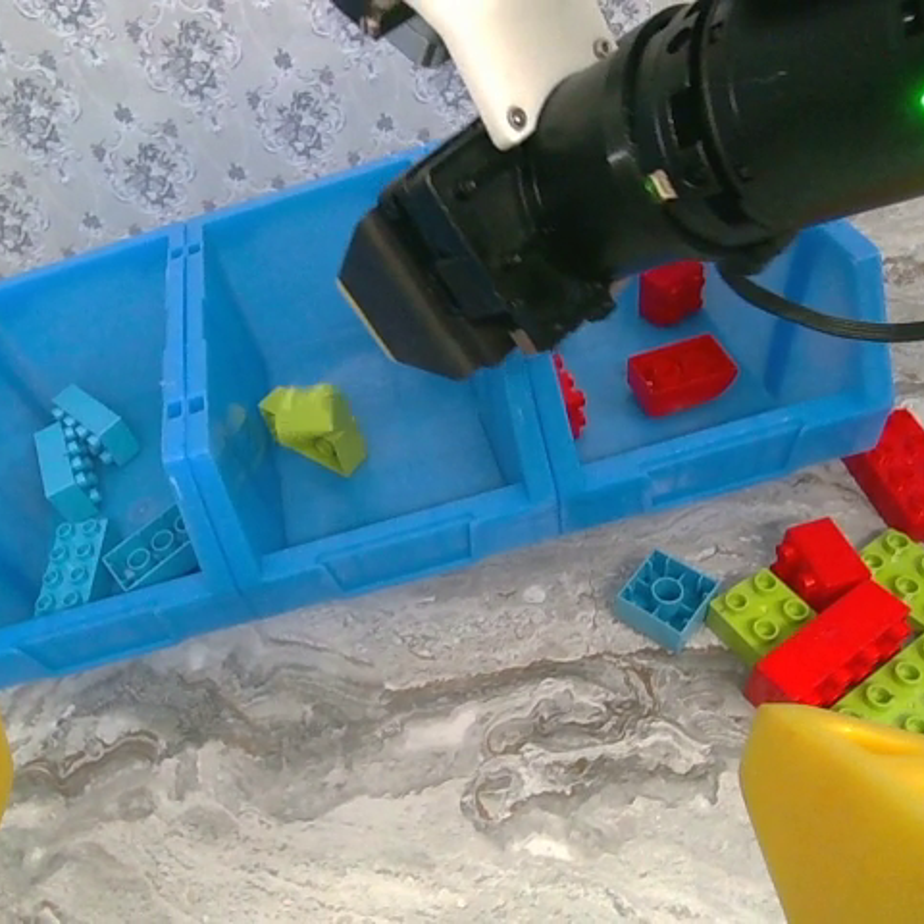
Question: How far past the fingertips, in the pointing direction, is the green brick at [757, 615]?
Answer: 19.5cm

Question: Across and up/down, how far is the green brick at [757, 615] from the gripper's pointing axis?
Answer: 16.6cm right; 12.6cm down

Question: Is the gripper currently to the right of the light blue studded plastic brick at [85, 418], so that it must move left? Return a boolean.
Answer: True

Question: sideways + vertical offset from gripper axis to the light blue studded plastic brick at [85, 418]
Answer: 18.5cm left; 11.3cm down

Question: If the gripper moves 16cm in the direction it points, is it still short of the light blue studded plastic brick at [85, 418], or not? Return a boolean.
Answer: True

